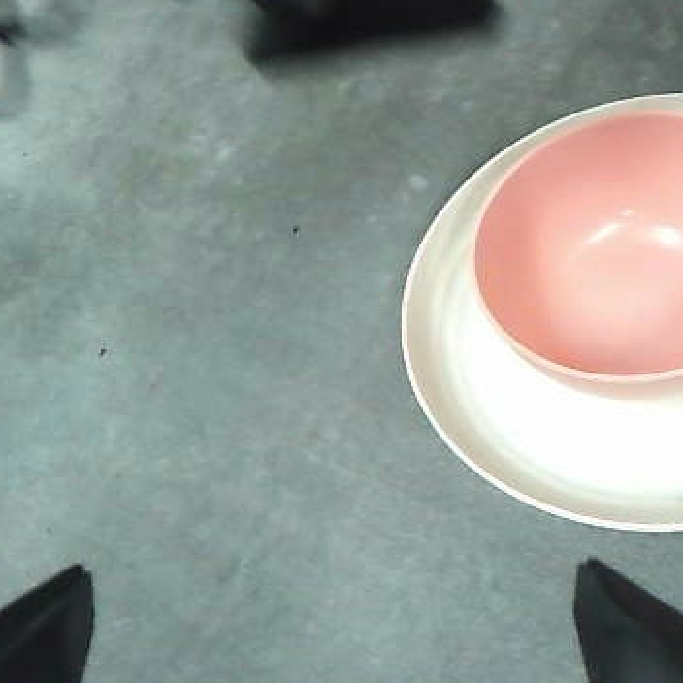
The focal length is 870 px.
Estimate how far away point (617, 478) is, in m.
0.343
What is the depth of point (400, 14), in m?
0.282
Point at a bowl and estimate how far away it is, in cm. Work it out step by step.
Pixel: (643, 243)
Edges: (642, 113), (642, 379)
Size in pixels = 379 - 113 = 266 px
Actual size ≈ 10.7 cm
Distance = focal length * actual size / size in pixels = 870 * 10.7 / 266 = 35.0 cm
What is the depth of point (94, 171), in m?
0.533
